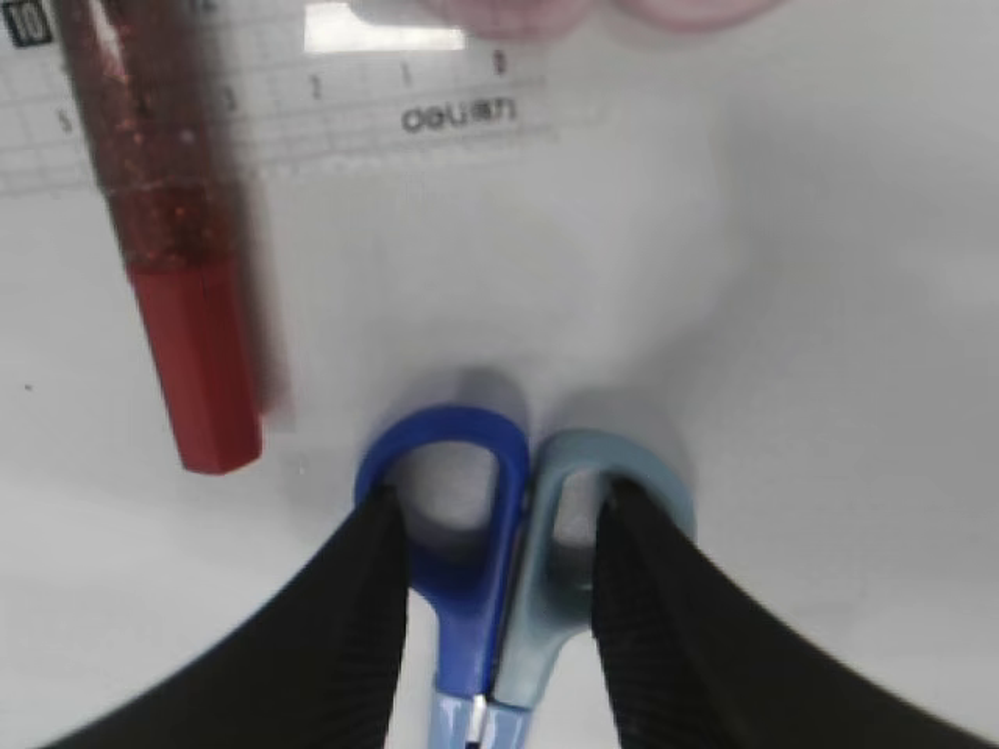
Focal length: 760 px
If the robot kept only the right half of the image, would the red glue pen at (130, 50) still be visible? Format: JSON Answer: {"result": "no"}
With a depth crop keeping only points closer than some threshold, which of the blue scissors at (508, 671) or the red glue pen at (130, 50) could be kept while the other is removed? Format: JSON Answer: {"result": "the red glue pen"}
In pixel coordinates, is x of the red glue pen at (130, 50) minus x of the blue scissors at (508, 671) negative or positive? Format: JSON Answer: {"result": "negative"}
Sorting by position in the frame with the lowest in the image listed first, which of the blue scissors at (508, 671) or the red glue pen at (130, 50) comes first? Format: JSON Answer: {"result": "the blue scissors"}
